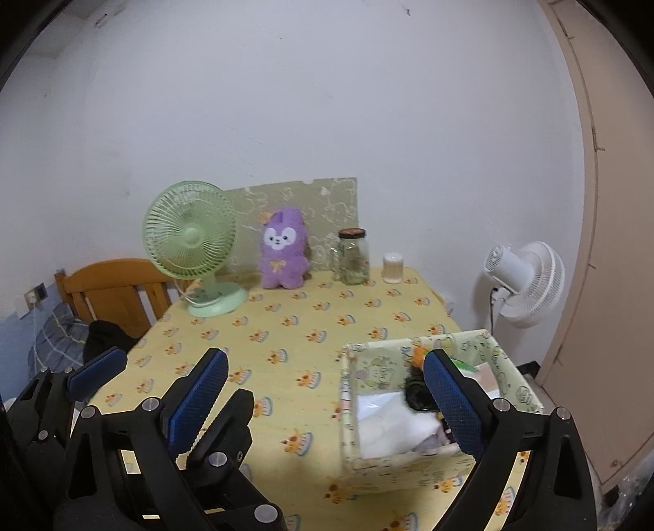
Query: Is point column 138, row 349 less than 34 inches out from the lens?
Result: yes
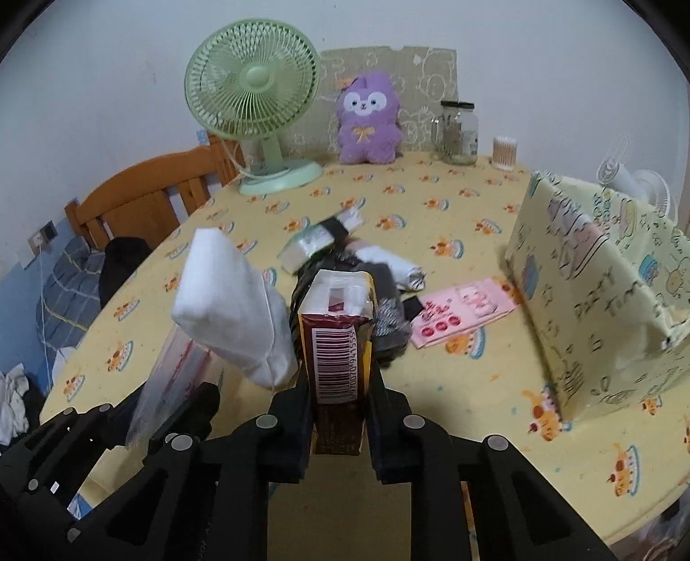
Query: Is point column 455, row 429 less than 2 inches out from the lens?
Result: no
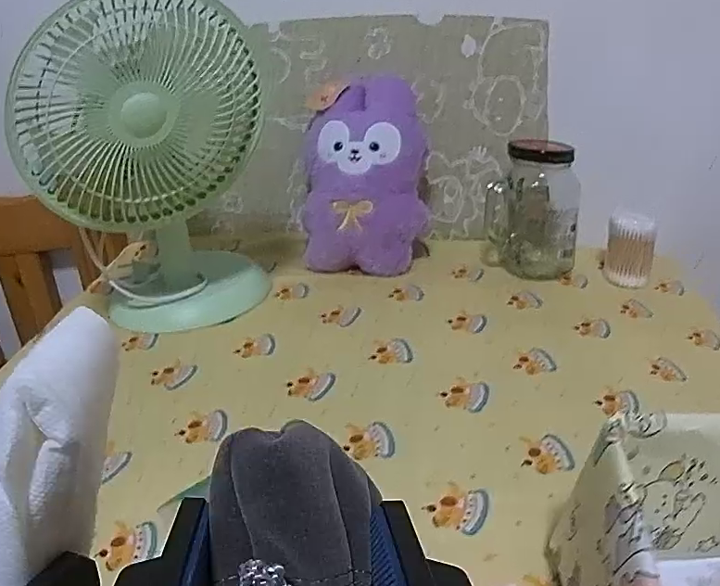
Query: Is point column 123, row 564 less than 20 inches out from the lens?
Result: yes
